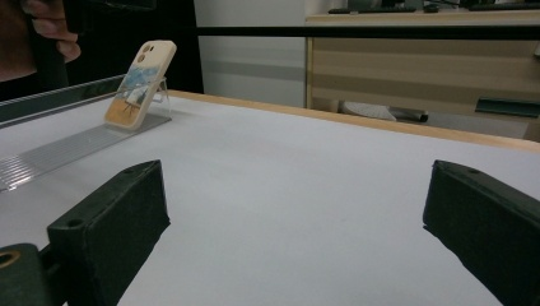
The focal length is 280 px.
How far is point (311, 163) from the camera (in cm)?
33.5
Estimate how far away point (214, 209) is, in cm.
26.6
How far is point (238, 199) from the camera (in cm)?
27.8
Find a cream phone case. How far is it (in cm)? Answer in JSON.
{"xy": [126, 111], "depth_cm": 44.1}
